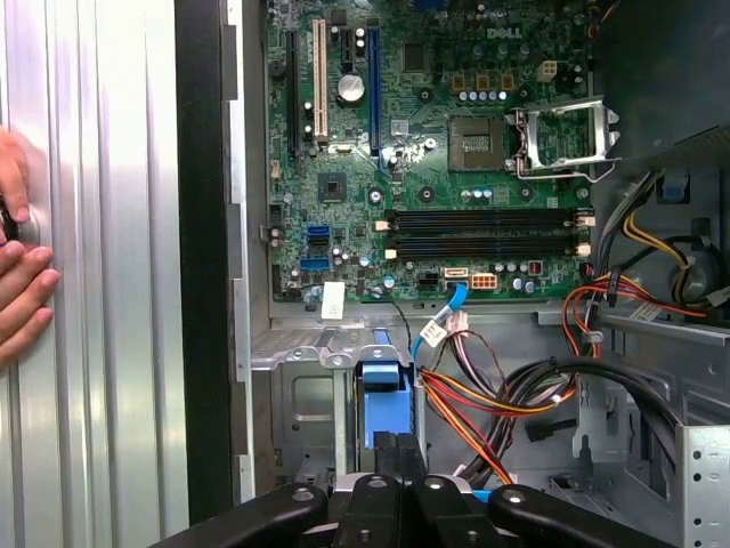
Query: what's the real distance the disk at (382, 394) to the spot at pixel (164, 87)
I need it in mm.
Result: 305
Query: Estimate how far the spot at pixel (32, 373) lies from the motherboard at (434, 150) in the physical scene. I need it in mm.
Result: 365
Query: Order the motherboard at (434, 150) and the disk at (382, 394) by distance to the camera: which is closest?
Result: disk
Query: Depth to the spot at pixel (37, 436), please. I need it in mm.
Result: 360
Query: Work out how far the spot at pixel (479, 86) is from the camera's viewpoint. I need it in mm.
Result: 334
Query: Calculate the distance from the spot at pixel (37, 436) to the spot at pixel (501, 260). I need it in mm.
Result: 394
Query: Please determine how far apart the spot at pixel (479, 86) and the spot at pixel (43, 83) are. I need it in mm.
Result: 343
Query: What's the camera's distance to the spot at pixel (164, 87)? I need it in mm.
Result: 356
